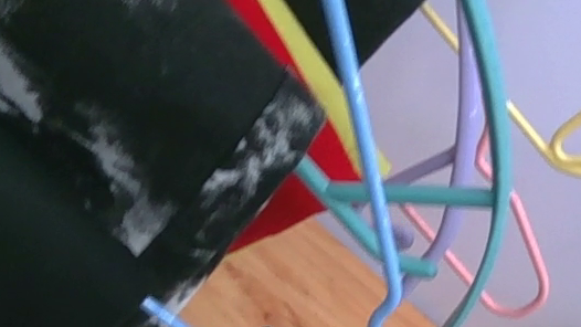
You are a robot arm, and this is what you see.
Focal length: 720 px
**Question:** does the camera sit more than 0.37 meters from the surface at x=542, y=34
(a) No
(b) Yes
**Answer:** (b) Yes

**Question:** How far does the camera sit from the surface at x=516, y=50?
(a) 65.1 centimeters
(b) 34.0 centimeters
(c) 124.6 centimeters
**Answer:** (a) 65.1 centimeters

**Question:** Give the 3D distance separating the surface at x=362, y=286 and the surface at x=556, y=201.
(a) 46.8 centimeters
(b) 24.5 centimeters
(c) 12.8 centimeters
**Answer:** (b) 24.5 centimeters

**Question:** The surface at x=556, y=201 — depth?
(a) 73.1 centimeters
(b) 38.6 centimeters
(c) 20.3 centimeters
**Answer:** (a) 73.1 centimeters

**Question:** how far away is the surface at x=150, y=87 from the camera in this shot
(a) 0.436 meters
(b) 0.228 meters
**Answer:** (b) 0.228 meters

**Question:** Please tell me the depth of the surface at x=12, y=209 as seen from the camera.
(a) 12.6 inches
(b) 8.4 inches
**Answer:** (b) 8.4 inches

